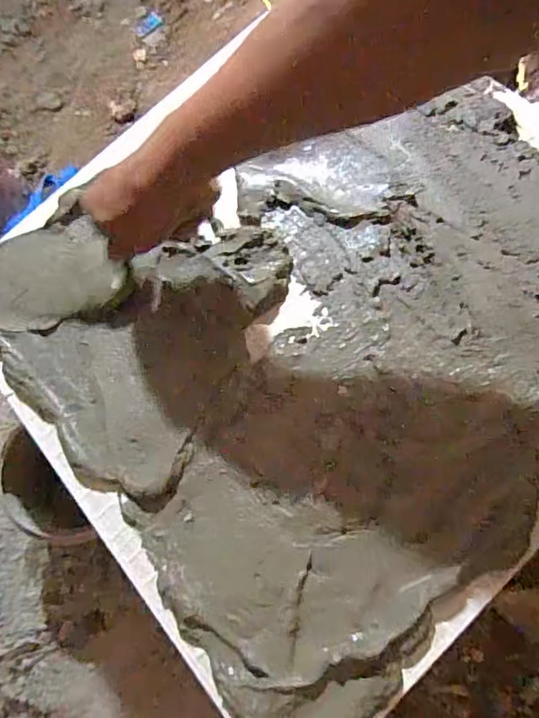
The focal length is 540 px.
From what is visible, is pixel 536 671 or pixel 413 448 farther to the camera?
pixel 536 671

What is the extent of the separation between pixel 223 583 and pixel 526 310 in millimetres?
360

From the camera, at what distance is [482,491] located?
46.2cm

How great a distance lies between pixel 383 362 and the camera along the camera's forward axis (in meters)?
0.500

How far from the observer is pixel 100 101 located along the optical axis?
117.6 centimetres

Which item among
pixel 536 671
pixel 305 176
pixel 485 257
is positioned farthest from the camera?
pixel 536 671

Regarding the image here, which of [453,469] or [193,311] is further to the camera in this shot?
[193,311]

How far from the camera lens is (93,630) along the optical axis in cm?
93.7

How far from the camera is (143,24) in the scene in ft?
3.949

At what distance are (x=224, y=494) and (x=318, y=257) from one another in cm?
24.4

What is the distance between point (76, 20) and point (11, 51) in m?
0.180

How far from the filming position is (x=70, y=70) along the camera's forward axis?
1.235 metres

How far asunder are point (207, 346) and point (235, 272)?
78 millimetres

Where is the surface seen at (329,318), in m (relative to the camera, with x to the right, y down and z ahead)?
(0.062, -0.045, 0.523)

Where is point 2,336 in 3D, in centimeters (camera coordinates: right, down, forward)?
(-27.7, -3.2, 58.9)

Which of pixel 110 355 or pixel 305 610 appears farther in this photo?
pixel 110 355

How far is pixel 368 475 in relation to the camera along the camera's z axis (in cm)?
48.1

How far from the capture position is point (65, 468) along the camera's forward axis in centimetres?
54.4

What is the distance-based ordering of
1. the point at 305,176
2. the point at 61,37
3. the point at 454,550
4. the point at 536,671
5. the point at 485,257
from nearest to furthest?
the point at 454,550 < the point at 485,257 < the point at 305,176 < the point at 536,671 < the point at 61,37

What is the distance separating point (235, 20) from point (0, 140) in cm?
60.7

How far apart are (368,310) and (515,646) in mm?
591

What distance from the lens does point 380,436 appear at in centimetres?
48.7

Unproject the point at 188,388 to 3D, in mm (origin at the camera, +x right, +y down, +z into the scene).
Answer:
(-74, 22, 531)
